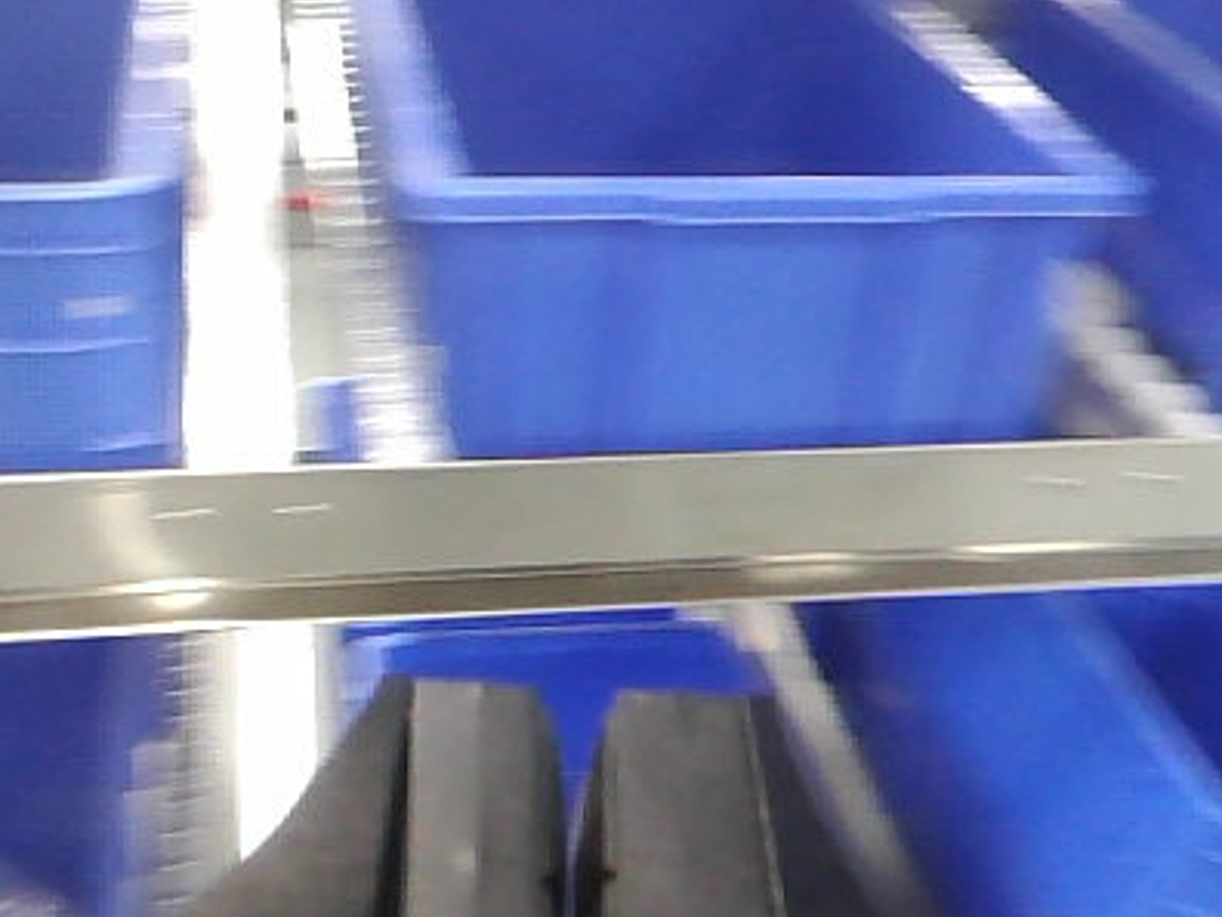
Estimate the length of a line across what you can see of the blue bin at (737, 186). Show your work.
True size ≈ 36.3 cm
Endpoints: (391, 198), (1125, 174)
Size in the image = √((1125 - 391)² + (198 - 174)²) = 734 px
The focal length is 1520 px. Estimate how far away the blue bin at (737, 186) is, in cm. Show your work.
Depth = focal length × true size / size in the image = 1520 × 36.3 / 734 = 75.2 cm
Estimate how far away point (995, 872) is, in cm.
109.0
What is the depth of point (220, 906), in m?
0.09
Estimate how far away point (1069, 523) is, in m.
0.81
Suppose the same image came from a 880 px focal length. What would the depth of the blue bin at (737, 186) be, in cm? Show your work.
Depth = focal length × true size / size in the image = 880 × 36.3 / 734 = 43.5 cm
